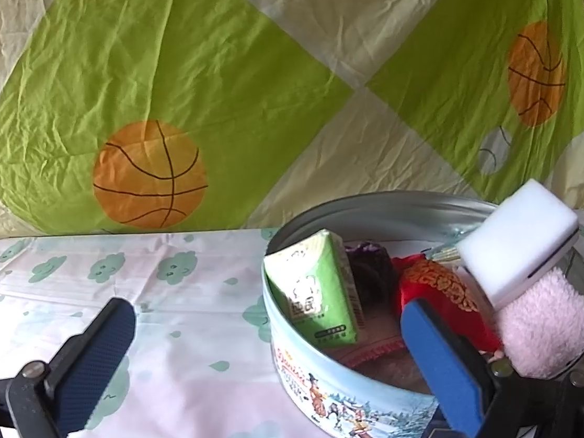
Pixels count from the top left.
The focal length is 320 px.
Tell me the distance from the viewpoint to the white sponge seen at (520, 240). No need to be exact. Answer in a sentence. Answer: It's 16 cm away.
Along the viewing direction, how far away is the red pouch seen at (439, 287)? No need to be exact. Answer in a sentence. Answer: The camera is 17 cm from the red pouch seen at (439, 287).
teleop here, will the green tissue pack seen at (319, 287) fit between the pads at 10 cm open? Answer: Yes.
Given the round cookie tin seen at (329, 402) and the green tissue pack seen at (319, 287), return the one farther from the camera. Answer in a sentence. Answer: The green tissue pack is deeper.
